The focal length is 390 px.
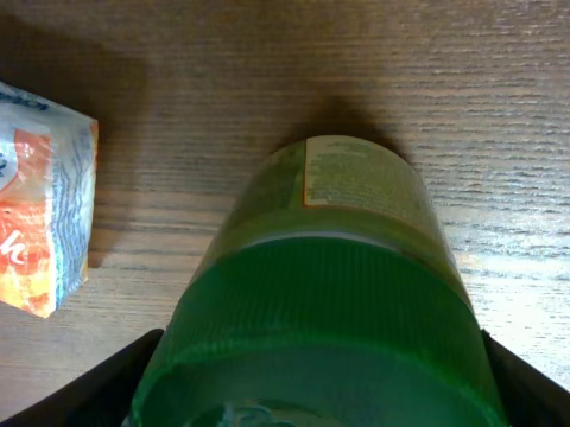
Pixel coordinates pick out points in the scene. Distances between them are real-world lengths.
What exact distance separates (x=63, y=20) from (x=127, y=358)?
3.95 inches

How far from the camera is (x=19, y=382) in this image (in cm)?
21.8

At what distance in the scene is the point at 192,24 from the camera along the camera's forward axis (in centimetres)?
11.2

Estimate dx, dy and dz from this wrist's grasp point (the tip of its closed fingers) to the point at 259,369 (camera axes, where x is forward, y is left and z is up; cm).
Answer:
(-3.8, 1.0, 1.2)

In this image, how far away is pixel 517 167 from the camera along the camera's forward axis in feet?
0.385

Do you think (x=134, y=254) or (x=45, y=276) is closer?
(x=45, y=276)

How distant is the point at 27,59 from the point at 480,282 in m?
0.172

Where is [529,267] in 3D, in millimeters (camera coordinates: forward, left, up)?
(134, -89, -20)

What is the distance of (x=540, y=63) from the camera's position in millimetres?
102

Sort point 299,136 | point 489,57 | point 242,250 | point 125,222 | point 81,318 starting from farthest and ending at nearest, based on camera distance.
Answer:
point 81,318, point 125,222, point 299,136, point 489,57, point 242,250

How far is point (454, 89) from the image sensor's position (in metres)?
0.109

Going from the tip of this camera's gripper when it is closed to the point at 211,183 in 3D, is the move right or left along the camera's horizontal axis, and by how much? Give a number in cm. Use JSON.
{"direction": "left", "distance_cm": 3.2}

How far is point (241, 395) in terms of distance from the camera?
0.059 metres

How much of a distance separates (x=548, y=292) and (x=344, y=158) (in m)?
0.101

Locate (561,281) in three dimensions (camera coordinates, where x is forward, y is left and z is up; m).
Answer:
(0.135, -0.102, -0.025)

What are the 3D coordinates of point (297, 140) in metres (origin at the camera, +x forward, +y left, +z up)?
(0.124, -0.004, 0.024)

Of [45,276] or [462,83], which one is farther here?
[45,276]

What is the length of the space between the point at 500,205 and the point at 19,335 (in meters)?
0.223

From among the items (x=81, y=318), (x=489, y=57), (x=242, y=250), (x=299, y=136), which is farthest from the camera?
(x=81, y=318)

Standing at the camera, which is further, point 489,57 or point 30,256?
point 30,256

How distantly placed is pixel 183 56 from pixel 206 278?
7.5 centimetres

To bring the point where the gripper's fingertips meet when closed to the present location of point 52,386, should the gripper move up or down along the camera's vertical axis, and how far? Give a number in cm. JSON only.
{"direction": "down", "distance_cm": 5.9}

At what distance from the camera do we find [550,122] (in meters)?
0.109

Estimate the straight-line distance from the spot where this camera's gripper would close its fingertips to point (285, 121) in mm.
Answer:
70

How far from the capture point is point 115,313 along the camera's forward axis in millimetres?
179

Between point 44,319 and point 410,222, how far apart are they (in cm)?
18.2

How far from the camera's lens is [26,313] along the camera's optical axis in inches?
7.40
